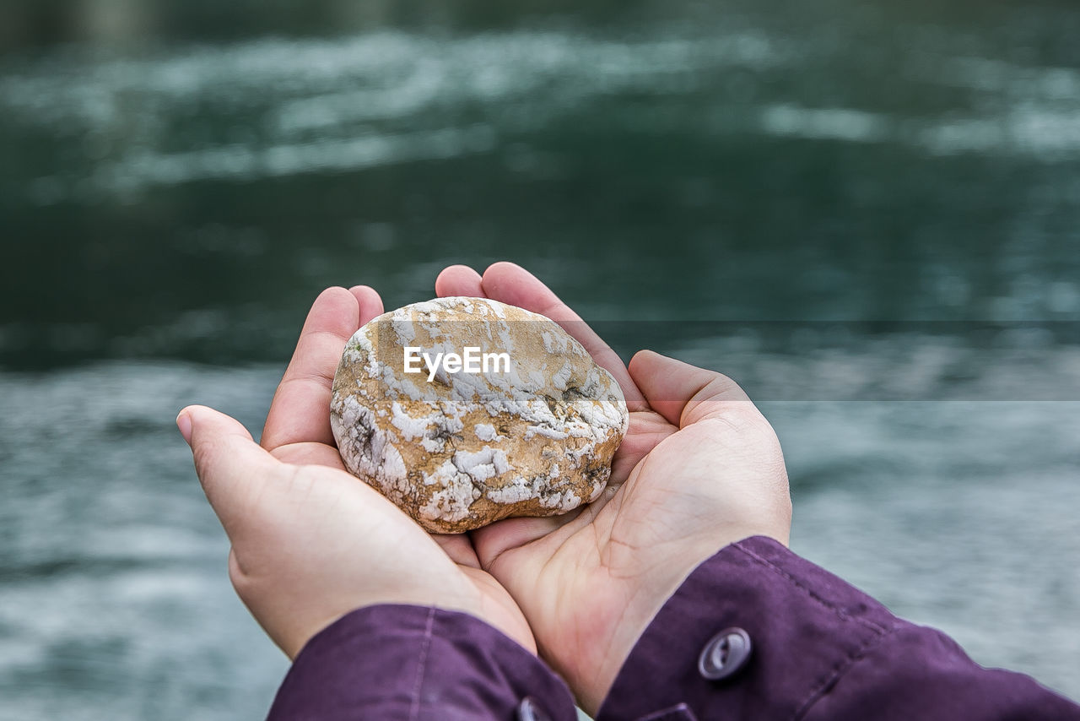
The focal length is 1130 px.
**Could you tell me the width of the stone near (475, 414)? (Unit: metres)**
My estimate is 0.097 m.

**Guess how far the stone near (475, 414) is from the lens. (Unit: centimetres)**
Looks like 37.3 cm.

